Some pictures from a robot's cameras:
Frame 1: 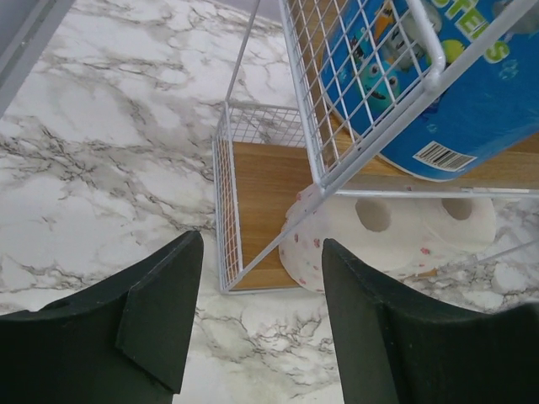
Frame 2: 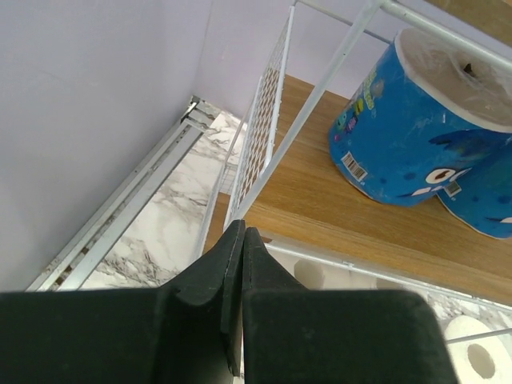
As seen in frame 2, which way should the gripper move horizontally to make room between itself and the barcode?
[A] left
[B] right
A
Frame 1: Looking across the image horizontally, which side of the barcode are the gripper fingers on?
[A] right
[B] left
B
